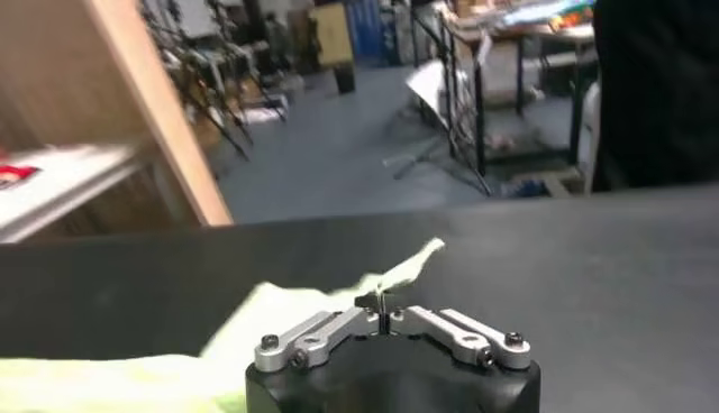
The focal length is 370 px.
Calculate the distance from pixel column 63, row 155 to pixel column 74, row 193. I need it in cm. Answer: 25.1
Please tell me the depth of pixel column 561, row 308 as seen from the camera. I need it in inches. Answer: 9.6
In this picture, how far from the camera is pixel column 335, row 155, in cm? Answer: 300.9
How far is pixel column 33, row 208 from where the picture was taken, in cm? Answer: 71.3
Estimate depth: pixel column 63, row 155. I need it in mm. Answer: 963
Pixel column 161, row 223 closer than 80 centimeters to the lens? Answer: no
